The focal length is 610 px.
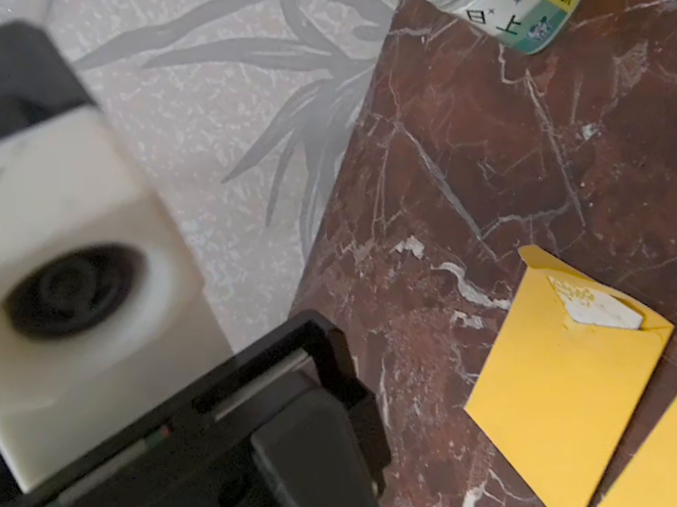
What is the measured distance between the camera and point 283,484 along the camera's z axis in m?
0.126

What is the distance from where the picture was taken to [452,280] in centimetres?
44.6

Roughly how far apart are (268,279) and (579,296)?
1.597ft

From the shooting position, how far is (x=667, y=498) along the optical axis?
0.843 feet

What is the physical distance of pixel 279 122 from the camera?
0.724 metres

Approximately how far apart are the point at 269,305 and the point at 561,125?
47.2 cm

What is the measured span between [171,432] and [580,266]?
265 millimetres

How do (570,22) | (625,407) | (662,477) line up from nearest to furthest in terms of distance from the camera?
(662,477)
(625,407)
(570,22)

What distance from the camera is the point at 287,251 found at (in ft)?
2.501

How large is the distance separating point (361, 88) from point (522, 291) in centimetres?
43.5

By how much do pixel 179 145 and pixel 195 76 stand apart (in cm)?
7.4

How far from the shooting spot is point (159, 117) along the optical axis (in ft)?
2.249

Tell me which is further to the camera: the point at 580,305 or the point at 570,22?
the point at 570,22

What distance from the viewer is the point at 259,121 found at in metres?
0.718

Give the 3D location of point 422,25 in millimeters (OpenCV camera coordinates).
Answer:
(87, -217, 610)

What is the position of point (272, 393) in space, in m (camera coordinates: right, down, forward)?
(-0.015, 0.030, 0.144)

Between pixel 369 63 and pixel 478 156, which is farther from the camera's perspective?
pixel 369 63

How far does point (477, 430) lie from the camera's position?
38.1 cm

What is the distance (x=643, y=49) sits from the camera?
33.7cm

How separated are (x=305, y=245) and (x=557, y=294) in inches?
17.91

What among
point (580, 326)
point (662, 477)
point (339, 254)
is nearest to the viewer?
point (662, 477)

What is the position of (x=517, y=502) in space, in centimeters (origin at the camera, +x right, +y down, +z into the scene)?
(10.1, 12.9, 33.5)

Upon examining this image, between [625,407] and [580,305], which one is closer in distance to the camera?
[625,407]
